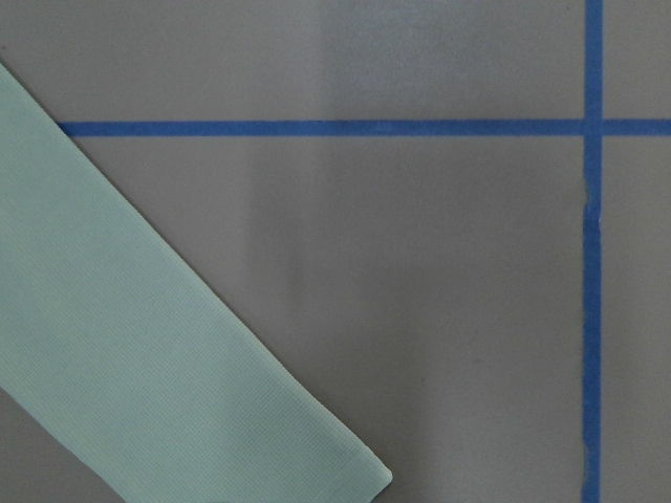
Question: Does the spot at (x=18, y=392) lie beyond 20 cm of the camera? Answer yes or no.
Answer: yes

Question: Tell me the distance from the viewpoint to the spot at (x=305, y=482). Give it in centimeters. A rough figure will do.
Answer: about 28 cm

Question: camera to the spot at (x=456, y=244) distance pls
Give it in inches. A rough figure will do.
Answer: about 11 in

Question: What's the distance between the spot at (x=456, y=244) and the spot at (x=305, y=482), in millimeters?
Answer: about 166 mm

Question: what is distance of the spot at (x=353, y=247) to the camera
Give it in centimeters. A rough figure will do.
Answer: about 29 cm

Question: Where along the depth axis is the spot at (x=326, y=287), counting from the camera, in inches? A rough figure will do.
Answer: about 12 in

